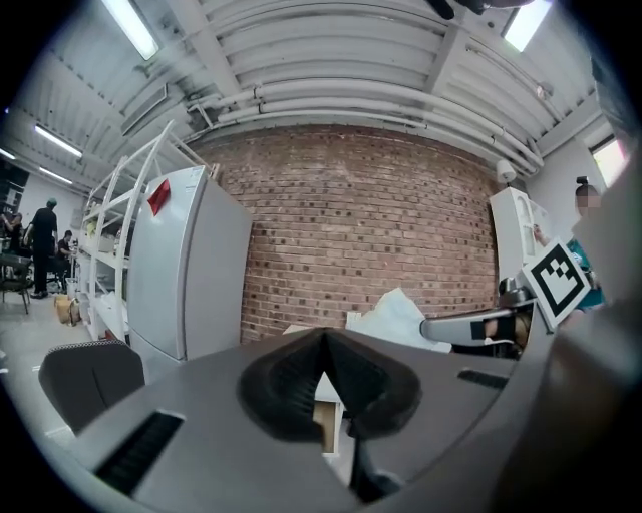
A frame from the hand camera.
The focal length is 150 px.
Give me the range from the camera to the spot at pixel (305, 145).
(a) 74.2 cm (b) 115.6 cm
b
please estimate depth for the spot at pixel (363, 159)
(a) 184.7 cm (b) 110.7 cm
b
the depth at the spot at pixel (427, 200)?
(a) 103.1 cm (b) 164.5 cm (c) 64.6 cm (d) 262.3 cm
a
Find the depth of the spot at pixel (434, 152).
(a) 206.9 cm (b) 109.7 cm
b
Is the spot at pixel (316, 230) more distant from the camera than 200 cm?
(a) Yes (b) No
b
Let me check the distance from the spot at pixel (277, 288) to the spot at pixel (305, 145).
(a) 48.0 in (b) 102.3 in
a
